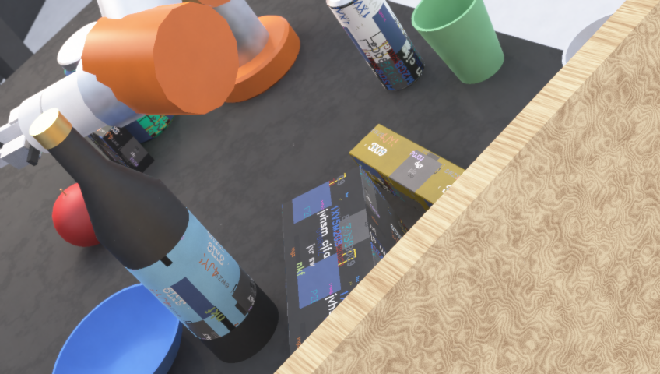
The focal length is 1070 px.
Query: Give the range difference of the cup at (461, 37) relative to the bottle at (164, 246).
1) 14.4cm
2) 22.0cm
3) 9.4cm
4) 33.9cm
Result: 1
Query: the depth at point (594, 43)?
1) 56.3cm
2) 28.1cm
3) 14.1cm
Result: 1
Query: Point (402, 212) or the box at (121, 147): which one is nearer the camera?
1) point (402, 212)
2) the box at (121, 147)
Result: 1
Query: From this vantage point, how far off is point (217, 236)?
1) 118.4cm
2) 64.1cm
Result: 1
